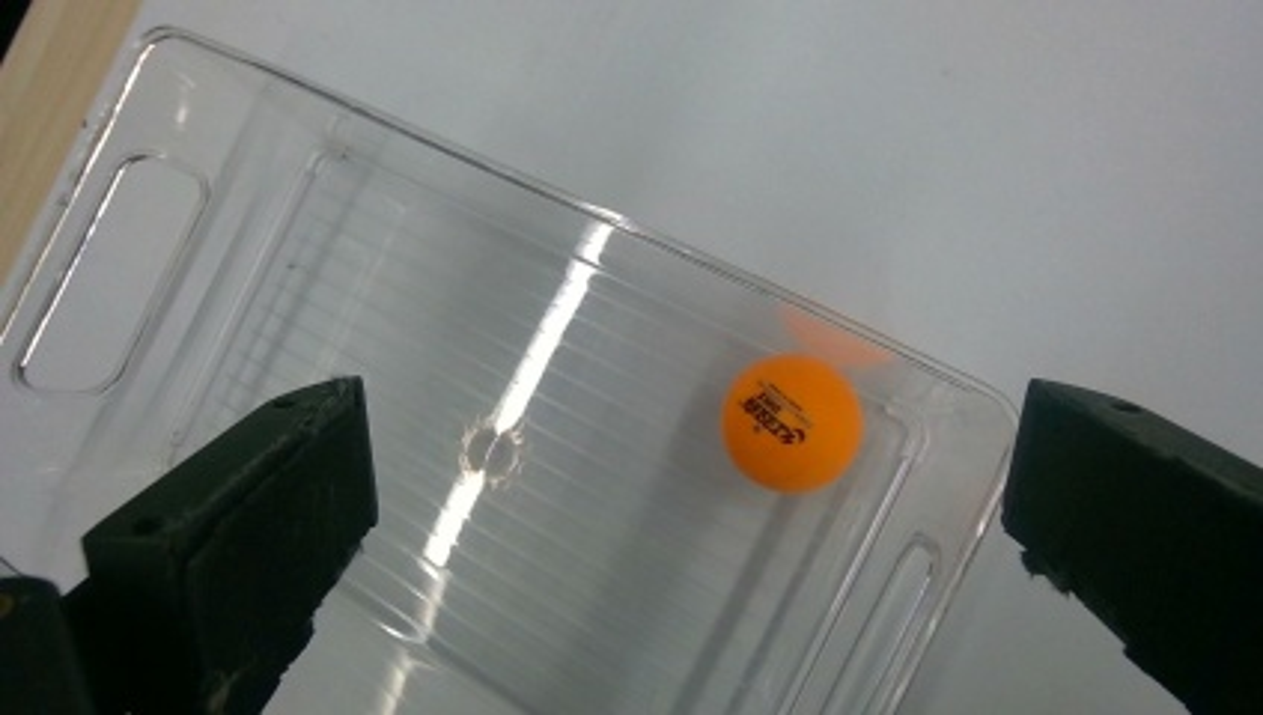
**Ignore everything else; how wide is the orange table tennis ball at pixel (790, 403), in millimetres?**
39 millimetres

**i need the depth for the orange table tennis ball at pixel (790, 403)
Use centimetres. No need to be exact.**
18 centimetres

